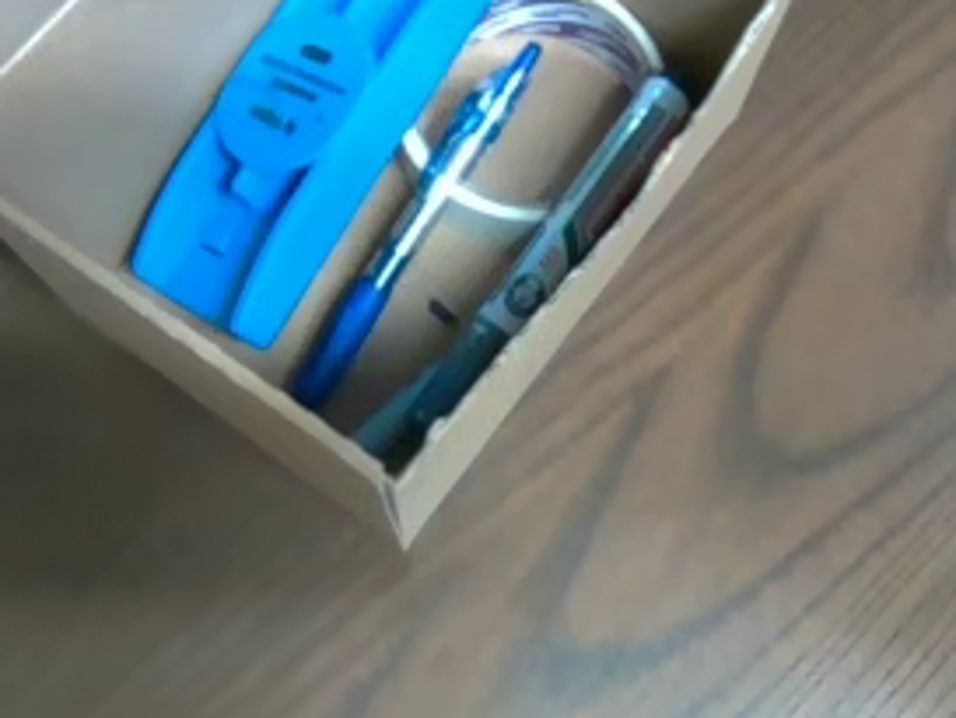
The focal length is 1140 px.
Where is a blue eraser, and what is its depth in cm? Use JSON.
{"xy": [330, 89], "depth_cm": 33.8}
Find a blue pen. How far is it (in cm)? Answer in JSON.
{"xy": [478, 117], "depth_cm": 36.6}
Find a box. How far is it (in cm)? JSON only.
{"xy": [57, 36], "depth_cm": 27.5}
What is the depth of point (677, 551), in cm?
36.4
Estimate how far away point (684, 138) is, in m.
0.32
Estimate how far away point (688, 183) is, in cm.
39.2
